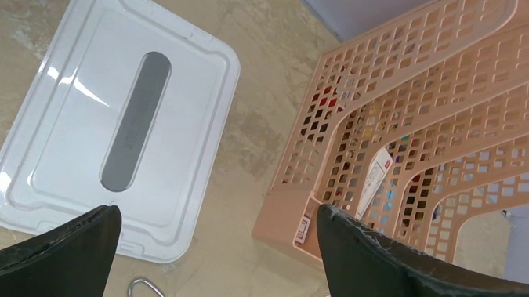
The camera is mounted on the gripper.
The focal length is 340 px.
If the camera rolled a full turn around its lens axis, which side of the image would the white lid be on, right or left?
Left
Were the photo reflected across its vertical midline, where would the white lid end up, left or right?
Right
